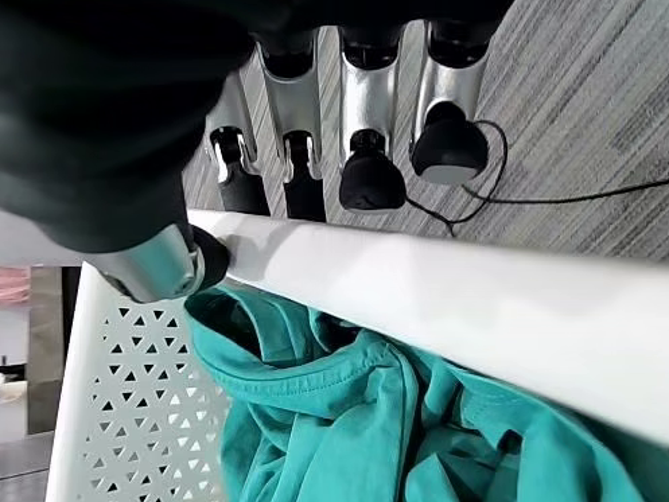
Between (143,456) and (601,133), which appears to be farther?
(601,133)

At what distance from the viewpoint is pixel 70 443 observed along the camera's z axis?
20.2 cm

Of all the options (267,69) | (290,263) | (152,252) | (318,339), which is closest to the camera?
(152,252)

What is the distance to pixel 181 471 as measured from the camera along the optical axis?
236mm

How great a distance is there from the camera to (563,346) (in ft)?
0.170

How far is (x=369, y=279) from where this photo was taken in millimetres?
73

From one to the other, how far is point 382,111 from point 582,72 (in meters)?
0.708

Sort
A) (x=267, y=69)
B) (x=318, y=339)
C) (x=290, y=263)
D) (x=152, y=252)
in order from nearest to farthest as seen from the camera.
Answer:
(x=152, y=252), (x=290, y=263), (x=267, y=69), (x=318, y=339)

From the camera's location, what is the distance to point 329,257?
0.082m

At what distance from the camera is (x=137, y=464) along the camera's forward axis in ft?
0.730

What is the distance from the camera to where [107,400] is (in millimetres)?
210

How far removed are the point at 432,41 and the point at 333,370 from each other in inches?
4.98

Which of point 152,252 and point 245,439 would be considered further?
point 245,439

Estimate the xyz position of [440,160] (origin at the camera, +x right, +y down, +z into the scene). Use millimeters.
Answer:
(31, -26, 124)

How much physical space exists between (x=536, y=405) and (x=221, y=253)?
98 millimetres

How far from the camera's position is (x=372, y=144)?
0.508ft

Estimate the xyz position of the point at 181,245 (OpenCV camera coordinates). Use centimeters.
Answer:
(-2.7, -0.1, 7.3)

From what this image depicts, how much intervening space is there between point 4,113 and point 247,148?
0.089 meters

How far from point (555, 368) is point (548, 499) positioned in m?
0.077

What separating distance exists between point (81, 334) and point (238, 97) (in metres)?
0.150

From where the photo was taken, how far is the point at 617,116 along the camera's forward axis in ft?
2.159

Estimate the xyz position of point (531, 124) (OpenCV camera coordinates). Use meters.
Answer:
(0.348, -0.225, 0.770)
